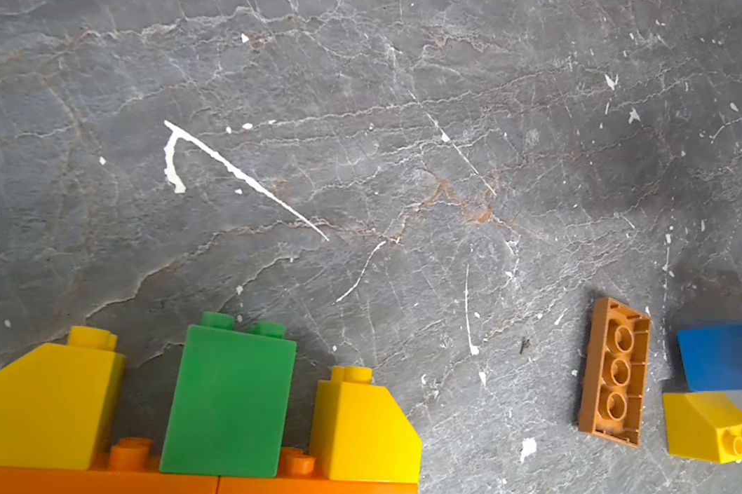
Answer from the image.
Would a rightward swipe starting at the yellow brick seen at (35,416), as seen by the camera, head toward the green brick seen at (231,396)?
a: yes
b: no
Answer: a
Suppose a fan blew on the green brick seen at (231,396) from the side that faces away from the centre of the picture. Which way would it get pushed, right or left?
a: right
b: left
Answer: a
